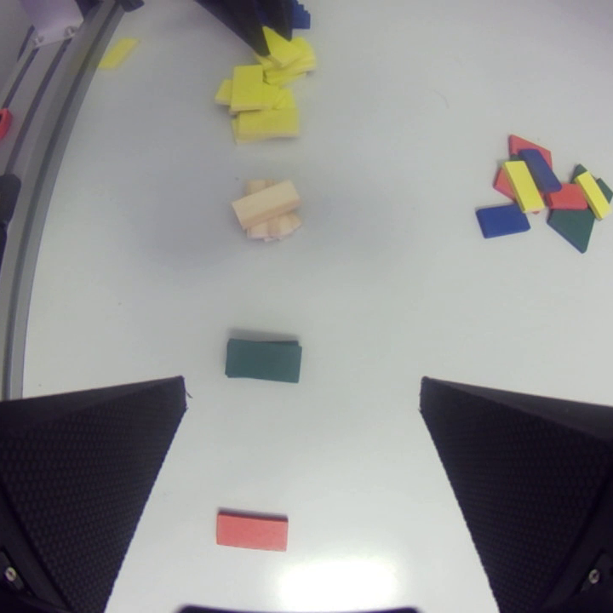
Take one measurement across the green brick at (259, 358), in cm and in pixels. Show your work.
Physical size ≈ 4.1 cm
Edge pixels: (227, 356), (300, 362)
Apparent size = √((300 − 227)² + (362 − 356)²) = 73 px
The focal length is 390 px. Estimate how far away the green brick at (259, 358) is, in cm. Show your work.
Distance from the camera = focal length × physical size ÷ apparent size = 390 × 4.1 ÷ 73 = 21.9 cm
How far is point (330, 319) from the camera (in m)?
0.235
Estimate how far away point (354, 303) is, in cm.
23.8
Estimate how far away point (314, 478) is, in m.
0.210
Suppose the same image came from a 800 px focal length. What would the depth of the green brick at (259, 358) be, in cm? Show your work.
Distance from the camera = focal length × physical size ÷ apparent size = 800 × 4.1 ÷ 73 = 44.9 cm
